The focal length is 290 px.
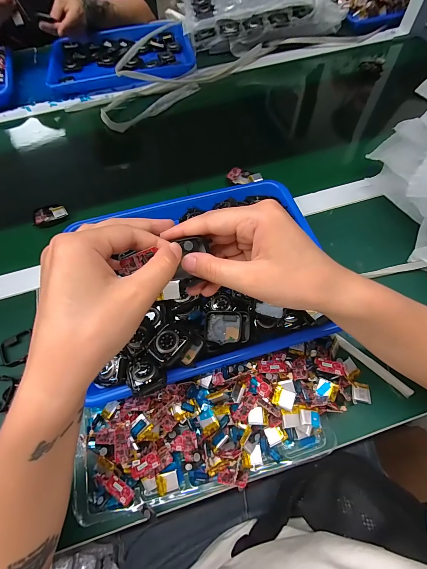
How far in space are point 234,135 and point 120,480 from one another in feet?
6.993

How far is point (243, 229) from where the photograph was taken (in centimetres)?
19.4

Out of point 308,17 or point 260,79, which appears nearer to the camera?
point 308,17

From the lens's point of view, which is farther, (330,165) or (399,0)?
(330,165)

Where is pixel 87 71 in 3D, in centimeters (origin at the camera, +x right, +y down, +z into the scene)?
(-30.0, -51.0, 68.3)

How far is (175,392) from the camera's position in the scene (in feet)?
0.988

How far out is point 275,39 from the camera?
66.2cm

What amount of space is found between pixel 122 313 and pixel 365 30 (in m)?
0.933

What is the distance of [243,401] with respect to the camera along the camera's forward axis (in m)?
0.288

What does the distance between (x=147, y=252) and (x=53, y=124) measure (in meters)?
0.897

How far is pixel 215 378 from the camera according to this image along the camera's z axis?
1.025 ft

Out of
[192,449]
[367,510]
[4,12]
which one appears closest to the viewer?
[192,449]

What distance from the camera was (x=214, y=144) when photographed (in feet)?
6.653

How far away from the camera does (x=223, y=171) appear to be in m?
2.138

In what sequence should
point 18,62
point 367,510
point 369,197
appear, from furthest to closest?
point 18,62 > point 369,197 > point 367,510

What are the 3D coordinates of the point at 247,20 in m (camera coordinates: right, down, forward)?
(0.076, -0.592, 0.639)

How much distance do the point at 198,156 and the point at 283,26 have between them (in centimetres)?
148.8

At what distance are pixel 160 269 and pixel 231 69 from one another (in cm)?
65.8

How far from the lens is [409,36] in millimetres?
662

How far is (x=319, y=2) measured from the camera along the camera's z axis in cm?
63.6

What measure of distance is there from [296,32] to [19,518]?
92.0cm

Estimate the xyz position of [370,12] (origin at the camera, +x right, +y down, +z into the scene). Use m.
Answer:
(0.366, -0.632, 0.663)

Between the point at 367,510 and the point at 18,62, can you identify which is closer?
the point at 367,510
